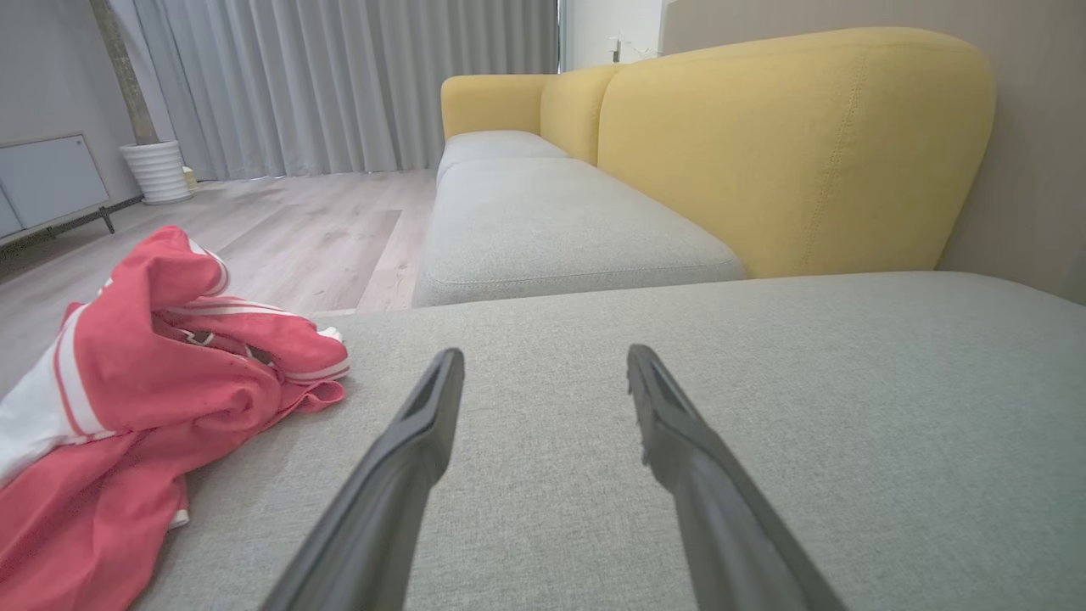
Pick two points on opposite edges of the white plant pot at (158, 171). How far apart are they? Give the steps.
True size ≈ 28.0 cm
Opposite edges: (136, 177), (182, 165)
Size in the image = √((182 - 136)² + (177 - 165)²) = 48 px
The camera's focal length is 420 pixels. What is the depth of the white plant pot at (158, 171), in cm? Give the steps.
Distance = focal length · true size / size in the image = 420 · 28.0 / 48 = 245.0 cm
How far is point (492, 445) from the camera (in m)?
0.27
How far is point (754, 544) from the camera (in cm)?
5.6
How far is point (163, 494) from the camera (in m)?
0.22
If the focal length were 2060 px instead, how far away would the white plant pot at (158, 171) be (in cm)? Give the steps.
Distance = focal length · true size / size in the image = 2060 · 28.0 / 48 = 1201.7 cm
